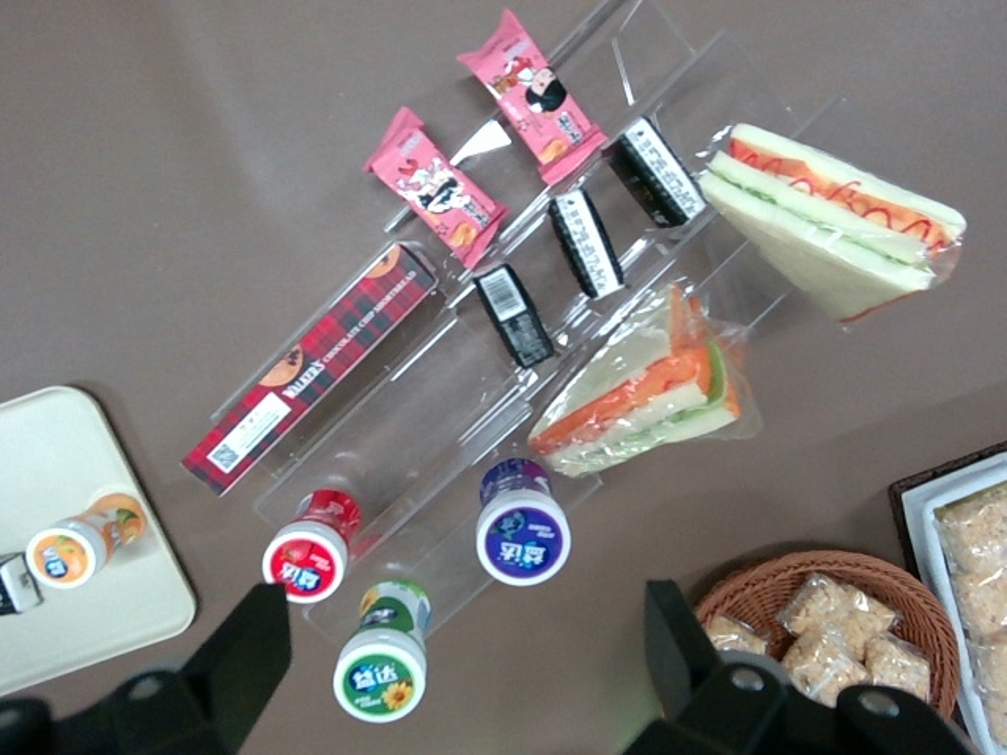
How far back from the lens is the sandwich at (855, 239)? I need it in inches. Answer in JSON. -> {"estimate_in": 12.8}
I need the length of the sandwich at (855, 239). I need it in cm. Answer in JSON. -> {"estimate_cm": 14.6}
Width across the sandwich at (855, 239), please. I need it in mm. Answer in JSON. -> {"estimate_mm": 76}
